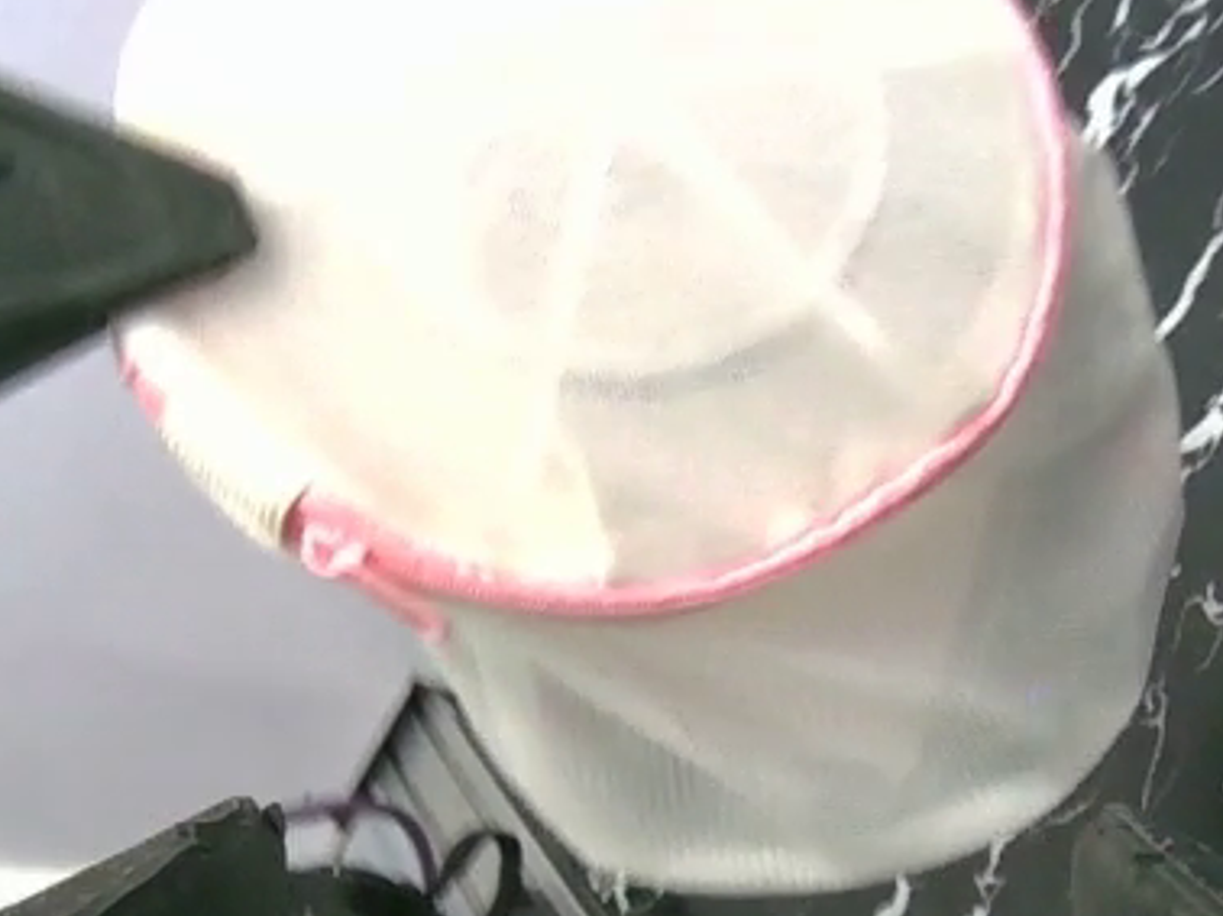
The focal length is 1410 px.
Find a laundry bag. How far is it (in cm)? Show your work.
Pixel: (668, 377)
Opposite edges: (141, 392), (1170, 377)
Span in pixels = √((1170 - 141)² + (392 - 377)²) = 1029 px
Physical span ≈ 18.3 cm
Distance from the camera = focal length × physical span / span in pixels = 1410 × 18.3 / 1029 = 25.1 cm
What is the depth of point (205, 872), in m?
0.13
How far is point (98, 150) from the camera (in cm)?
20.8
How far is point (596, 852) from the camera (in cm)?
28.0
